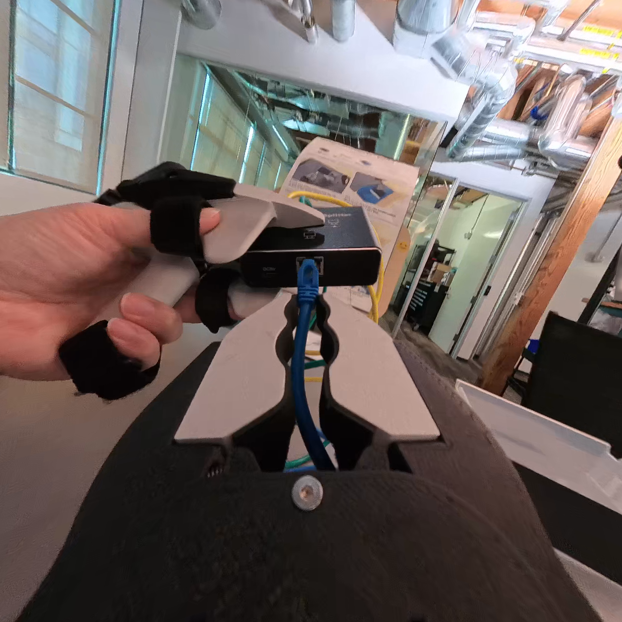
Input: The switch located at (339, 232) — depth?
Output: 16 cm
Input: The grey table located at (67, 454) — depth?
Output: 23 cm
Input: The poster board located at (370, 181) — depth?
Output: 60 cm
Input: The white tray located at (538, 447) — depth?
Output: 41 cm
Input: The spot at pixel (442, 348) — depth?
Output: 436 cm
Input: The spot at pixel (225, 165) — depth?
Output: 484 cm
